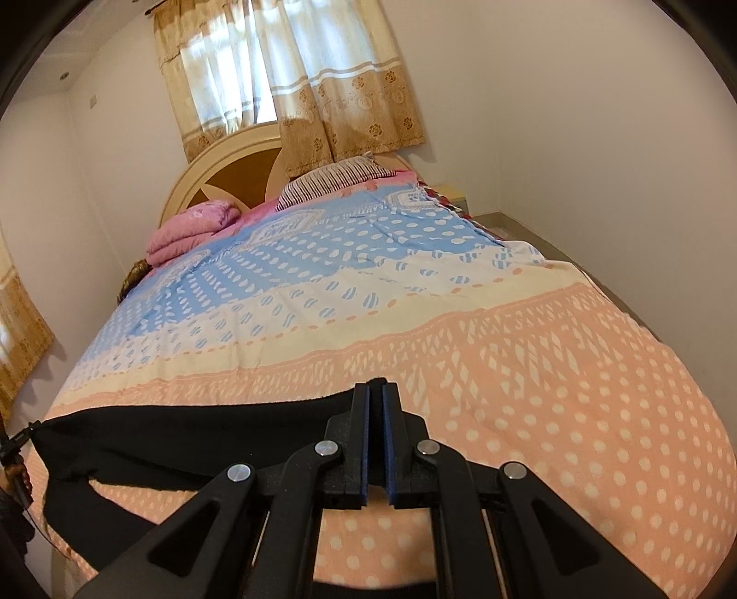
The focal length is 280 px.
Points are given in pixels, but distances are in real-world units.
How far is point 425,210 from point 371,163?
831 millimetres

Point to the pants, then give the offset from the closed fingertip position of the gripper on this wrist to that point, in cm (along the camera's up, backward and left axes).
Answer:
(184, 438), offset (-5.6, -4.0, 14.4)

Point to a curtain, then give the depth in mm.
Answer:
[295,79], 1171 mm

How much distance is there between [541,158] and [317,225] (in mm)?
1245

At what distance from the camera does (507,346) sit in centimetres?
25.8

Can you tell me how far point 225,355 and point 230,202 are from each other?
1567 millimetres

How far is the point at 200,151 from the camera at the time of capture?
1.37m

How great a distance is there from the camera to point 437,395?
24.3 cm

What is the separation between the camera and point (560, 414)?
0.17m

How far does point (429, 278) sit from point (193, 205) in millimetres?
1864

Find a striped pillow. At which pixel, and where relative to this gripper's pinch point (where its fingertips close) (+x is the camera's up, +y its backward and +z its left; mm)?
[332,182], offset (727, -1202, 202)

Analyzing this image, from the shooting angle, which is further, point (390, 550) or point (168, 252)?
point (168, 252)

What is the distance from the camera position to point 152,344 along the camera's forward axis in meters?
0.56

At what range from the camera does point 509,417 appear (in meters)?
0.19

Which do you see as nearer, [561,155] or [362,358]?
[362,358]

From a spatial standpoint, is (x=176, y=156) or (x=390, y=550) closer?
(x=390, y=550)

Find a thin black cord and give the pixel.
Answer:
[38, 529]

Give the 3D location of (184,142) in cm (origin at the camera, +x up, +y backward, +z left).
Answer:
(116.8, -130.7, 124.9)

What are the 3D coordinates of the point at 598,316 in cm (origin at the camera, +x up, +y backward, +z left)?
(0.1, -24.4, -25.5)

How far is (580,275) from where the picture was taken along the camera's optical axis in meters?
0.32

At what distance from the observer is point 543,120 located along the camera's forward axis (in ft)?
3.18
